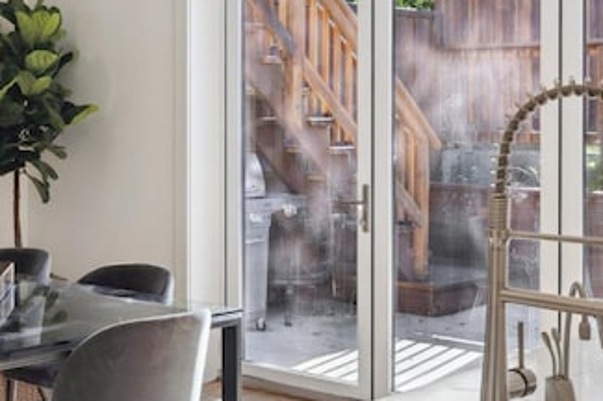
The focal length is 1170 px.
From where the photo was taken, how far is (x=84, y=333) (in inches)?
140

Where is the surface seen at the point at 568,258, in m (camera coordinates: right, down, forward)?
(1.09, 0.24, 4.93)

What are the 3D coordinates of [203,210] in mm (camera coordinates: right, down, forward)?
(-511, 53, 6077)

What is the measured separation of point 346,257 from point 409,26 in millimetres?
1136

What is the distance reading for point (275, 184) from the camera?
19.6 ft

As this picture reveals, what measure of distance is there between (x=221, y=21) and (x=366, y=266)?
153 centimetres

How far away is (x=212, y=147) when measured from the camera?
6103mm

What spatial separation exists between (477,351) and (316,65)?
5.14 ft

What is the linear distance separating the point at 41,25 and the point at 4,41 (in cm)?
25

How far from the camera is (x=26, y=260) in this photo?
5130 millimetres

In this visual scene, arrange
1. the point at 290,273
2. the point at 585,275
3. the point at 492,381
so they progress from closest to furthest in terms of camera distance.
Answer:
the point at 492,381 → the point at 585,275 → the point at 290,273

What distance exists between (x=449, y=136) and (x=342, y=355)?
1.22 metres

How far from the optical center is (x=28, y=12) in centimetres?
618

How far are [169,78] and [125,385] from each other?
9.58 ft

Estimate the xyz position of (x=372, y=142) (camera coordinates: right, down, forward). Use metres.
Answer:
(0.33, -0.27, 5.54)

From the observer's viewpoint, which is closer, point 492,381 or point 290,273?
point 492,381

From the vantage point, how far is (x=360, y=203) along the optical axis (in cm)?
559

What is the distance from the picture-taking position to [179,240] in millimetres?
6043

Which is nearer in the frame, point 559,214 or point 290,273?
point 559,214

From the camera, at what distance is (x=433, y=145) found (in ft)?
17.7

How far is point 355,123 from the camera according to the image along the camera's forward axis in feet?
18.4

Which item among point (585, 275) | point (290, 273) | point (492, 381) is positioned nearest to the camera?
point (492, 381)

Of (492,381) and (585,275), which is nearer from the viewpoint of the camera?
(492,381)
